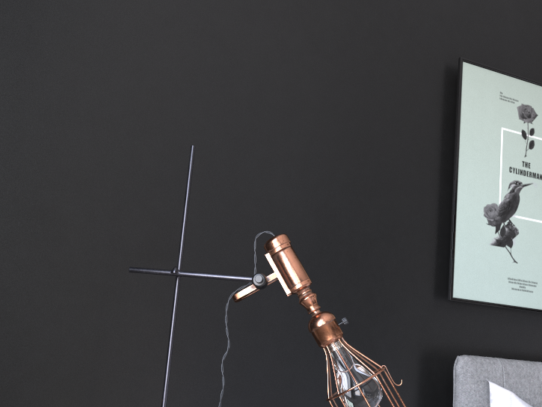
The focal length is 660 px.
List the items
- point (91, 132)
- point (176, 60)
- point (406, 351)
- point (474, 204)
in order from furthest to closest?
point (474, 204) > point (406, 351) > point (176, 60) > point (91, 132)

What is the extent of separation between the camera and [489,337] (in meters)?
2.84

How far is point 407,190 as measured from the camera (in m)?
2.80

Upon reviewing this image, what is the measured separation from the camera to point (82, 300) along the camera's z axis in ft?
7.20

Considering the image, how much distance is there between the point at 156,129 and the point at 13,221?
586mm

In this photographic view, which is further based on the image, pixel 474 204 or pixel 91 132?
pixel 474 204

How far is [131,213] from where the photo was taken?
7.58ft

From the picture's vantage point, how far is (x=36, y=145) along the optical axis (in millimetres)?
2219

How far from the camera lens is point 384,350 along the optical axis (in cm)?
262

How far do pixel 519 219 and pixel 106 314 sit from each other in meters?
1.85

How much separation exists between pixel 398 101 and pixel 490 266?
2.68ft

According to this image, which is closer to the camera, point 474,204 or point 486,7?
point 474,204

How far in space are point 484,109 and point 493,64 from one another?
27 cm

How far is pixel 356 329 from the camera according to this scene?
2587mm

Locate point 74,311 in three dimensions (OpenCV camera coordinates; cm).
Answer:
(-65, 36, 218)

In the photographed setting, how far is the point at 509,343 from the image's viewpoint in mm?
2883

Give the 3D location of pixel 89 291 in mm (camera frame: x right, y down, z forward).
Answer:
(-606, 293, 2207)

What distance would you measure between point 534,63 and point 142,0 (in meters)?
1.89

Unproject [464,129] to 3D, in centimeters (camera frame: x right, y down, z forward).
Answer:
(85, -32, 291)

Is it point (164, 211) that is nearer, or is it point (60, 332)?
point (60, 332)

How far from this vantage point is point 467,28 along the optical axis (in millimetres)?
3078

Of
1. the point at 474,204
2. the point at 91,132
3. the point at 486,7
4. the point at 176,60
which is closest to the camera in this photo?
the point at 91,132

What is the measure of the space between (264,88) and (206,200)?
1.68 feet
